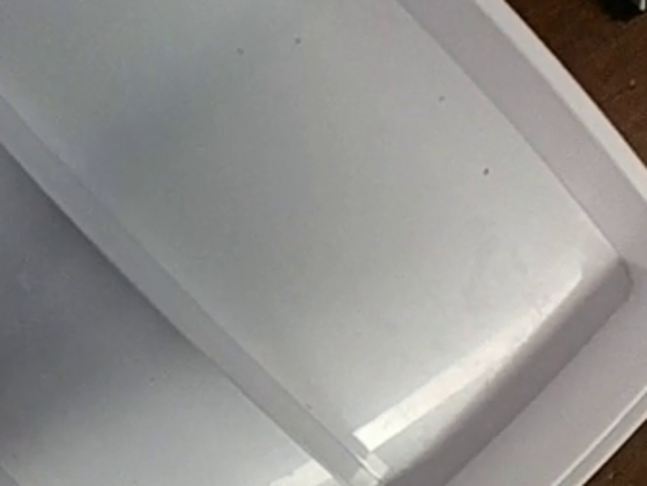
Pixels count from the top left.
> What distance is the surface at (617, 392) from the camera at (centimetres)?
16
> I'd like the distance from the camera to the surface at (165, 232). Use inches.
7
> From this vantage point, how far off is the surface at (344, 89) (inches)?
7
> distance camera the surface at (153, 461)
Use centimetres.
17
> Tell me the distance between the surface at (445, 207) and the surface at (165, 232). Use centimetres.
8
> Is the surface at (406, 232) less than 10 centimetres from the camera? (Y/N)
N
